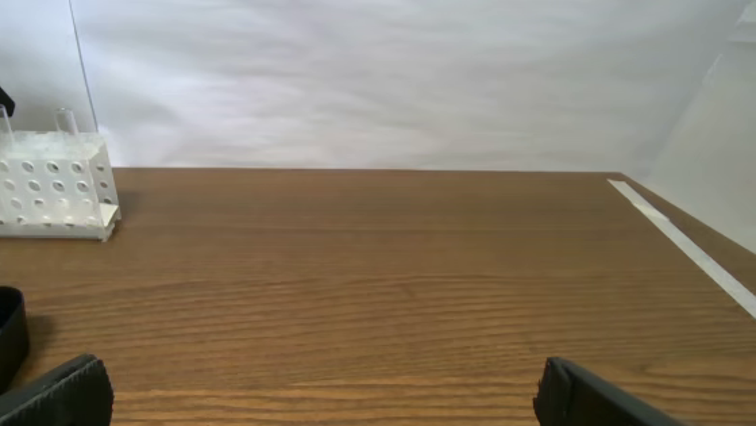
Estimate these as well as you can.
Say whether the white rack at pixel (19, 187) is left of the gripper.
Yes
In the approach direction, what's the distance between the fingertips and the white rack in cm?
~28.6 centimeters
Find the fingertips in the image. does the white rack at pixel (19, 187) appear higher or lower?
Higher
